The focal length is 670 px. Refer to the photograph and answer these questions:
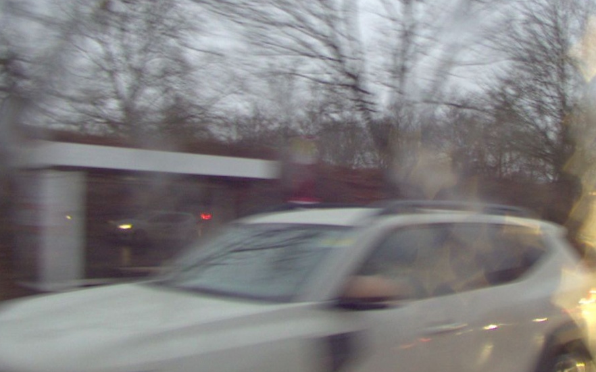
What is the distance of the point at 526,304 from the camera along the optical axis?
406 centimetres

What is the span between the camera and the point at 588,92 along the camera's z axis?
30.7m

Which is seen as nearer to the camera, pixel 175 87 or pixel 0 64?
pixel 0 64

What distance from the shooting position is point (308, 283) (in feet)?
10.3

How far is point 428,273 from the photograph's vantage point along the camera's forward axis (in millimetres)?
3902

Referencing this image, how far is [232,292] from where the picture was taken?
3351mm

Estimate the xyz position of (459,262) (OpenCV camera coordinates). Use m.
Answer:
(0.96, 0.44, 3.93)

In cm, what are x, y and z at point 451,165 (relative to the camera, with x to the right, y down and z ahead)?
(497, -61, 2157)

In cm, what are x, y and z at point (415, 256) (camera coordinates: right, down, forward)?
(69, 40, 391)

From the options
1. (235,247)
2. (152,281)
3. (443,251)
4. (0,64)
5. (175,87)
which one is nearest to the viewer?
(443,251)

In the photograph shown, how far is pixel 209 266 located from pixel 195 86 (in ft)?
122

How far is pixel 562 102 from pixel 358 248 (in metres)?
27.6

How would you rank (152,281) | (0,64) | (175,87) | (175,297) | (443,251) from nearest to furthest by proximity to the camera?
(175,297)
(443,251)
(152,281)
(0,64)
(175,87)

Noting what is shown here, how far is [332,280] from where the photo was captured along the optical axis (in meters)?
3.34

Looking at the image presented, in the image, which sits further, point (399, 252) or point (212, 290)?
point (399, 252)

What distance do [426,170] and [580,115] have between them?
10196 millimetres

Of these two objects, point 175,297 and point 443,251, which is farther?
point 443,251

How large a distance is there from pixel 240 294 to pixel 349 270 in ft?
1.88

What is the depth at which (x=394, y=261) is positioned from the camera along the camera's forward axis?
3379mm

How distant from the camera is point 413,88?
792 inches

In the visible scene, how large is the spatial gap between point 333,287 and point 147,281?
1370 mm

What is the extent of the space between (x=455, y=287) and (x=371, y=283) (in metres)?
0.64

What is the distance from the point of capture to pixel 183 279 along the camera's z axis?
4263 millimetres
